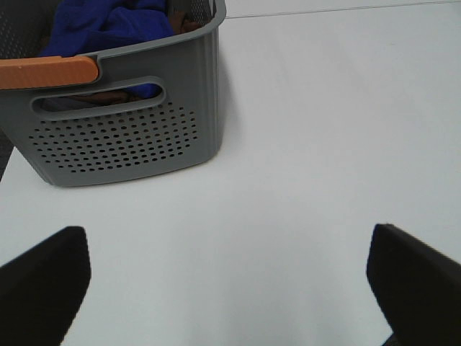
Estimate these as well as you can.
Measured from the fingertips, the grey perforated basket at (122, 138) is 28.7 centimeters away.
Seen from the gripper's frame, the fingertips reach the orange handle grip at (47, 72) by moving 14.5 centimeters left, 3.3 centimeters up and 19.8 centimeters forward.
